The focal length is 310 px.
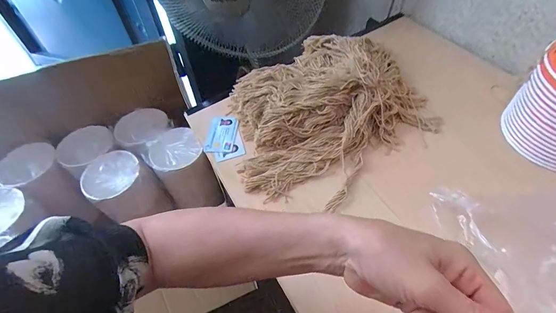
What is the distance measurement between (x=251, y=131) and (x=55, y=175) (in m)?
0.761

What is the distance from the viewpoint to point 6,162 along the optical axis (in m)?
0.963

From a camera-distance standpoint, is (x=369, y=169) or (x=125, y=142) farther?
(x=125, y=142)

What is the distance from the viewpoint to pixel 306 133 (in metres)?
0.537

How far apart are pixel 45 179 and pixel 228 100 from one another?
71.5 cm

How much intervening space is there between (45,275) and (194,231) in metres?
0.122

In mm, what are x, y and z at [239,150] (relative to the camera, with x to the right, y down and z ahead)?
(-71, -10, 569)

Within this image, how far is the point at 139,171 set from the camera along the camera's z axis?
0.904m

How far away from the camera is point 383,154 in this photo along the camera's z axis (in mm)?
525

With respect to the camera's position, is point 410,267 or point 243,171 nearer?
point 410,267

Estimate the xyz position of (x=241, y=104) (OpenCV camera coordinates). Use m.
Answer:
(-0.072, -0.102, 0.607)

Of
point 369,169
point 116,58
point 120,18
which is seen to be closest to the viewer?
point 369,169

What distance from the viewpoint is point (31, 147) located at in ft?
3.208

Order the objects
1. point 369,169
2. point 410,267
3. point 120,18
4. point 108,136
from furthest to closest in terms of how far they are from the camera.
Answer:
point 120,18 → point 108,136 → point 369,169 → point 410,267

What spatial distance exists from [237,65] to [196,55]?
0.131 m

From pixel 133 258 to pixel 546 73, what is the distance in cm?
57.9

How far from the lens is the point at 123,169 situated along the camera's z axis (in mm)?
909

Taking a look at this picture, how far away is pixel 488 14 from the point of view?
24.81 inches

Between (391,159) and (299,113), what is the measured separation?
176 mm

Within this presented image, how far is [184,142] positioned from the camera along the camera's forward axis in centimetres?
96.6

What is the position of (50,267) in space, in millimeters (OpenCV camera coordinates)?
(-177, 86, 240)

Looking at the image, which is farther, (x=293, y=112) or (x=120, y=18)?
(x=120, y=18)

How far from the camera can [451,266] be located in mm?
221
